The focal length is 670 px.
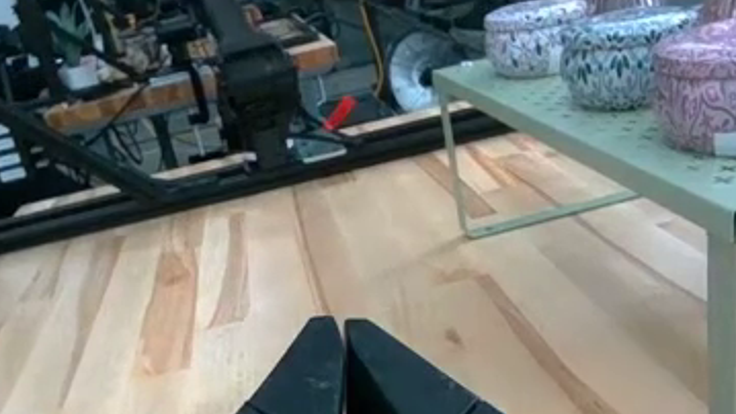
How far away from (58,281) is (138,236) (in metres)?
0.102

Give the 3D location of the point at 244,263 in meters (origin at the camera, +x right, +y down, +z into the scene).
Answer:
(-0.110, 0.050, 0.581)

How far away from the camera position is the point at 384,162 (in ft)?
2.520

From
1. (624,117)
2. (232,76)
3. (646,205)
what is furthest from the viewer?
(232,76)

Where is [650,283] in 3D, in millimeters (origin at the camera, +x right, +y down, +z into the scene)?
(177, 49, 442)

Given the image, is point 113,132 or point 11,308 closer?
point 11,308

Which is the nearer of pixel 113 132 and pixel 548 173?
pixel 548 173

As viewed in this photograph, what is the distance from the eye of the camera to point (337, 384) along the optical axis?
0.079m

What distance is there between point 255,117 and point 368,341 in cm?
66.6

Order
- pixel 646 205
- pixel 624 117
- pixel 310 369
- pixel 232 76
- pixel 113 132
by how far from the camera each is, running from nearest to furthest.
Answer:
pixel 310 369 → pixel 624 117 → pixel 646 205 → pixel 232 76 → pixel 113 132

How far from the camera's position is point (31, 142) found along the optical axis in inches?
27.87

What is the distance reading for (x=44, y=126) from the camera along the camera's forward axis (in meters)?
0.703

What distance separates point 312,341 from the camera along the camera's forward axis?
95 millimetres

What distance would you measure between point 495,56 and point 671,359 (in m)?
0.208

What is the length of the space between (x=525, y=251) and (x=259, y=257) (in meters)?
0.228

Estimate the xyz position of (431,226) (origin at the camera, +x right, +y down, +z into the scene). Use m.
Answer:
(0.053, 0.018, 0.586)

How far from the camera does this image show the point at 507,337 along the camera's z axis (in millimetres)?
413

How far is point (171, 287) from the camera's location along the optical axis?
0.561m

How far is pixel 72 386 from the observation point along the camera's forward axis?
1.436ft

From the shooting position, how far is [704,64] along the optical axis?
25.1 centimetres

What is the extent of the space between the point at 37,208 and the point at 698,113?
77.7cm

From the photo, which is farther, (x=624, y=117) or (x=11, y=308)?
(x=11, y=308)

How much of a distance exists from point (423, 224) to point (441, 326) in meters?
0.171
